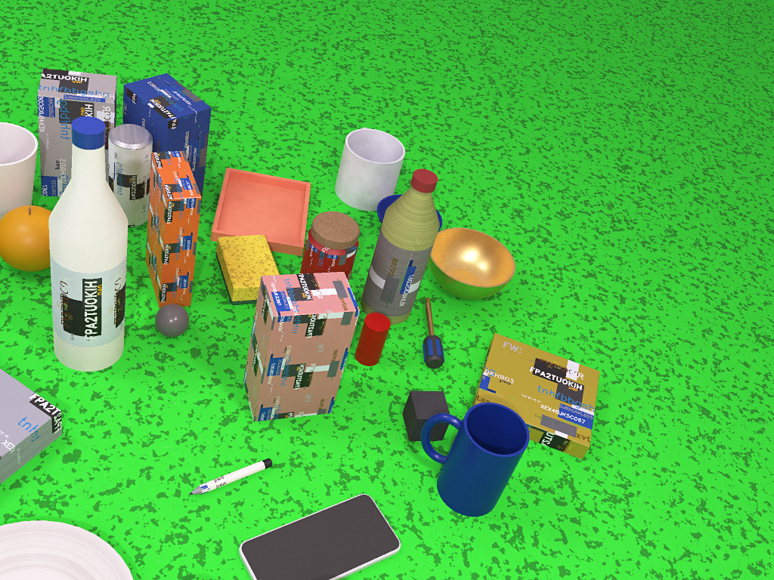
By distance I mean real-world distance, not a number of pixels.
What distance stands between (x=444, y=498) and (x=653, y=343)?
1.469 feet

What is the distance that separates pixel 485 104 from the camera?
1641mm

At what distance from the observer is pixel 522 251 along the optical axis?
4.365 ft

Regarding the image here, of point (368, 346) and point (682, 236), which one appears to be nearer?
point (368, 346)

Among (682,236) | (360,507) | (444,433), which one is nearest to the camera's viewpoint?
(360,507)

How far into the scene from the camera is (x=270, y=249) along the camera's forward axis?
45.57 inches

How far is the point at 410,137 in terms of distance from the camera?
4.913 ft

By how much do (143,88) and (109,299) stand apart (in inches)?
13.51

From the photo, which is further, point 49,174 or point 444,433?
point 49,174

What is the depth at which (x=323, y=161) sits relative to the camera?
4.548ft

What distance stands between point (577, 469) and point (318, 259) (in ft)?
1.289

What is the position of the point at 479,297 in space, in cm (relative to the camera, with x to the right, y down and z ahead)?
(12.6, 1.1, 119.2)

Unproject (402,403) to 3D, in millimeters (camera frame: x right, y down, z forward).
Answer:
(19, 136, 1053)

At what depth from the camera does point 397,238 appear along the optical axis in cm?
105.6

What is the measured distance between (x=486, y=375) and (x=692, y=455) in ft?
0.913

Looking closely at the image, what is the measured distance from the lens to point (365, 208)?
4.314ft

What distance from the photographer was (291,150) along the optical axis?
138.9 cm
